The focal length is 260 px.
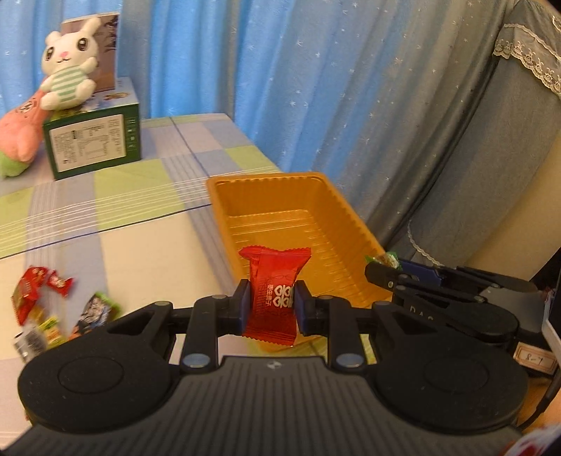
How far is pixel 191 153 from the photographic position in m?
0.542

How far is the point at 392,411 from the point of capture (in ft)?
0.135

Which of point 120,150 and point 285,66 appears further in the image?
point 285,66

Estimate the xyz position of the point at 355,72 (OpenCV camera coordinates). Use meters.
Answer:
(0.295, -0.536, 0.798)

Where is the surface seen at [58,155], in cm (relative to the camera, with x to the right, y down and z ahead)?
(-41.1, -12.8, 36.3)

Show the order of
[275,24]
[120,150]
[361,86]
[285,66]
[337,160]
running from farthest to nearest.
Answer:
[337,160] → [361,86] → [285,66] → [275,24] → [120,150]

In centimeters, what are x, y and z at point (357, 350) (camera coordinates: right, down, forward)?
(2.3, 3.6, 6.4)

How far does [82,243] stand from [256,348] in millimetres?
293

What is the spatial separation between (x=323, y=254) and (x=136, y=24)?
0.706m

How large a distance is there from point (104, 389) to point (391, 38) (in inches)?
41.38

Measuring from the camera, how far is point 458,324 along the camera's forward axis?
104mm

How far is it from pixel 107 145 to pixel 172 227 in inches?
9.11

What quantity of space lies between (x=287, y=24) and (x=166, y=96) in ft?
1.461

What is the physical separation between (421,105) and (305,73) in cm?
47.8

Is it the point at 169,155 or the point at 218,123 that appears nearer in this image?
the point at 169,155

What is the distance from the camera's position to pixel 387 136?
0.971 meters

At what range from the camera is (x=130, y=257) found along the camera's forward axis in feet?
1.079

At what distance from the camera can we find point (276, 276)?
0.484 feet

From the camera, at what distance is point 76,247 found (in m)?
0.311

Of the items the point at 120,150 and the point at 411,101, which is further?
the point at 411,101

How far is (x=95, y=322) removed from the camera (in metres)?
0.235

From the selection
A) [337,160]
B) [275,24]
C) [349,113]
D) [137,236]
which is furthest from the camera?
[337,160]

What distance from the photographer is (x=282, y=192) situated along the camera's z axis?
444mm
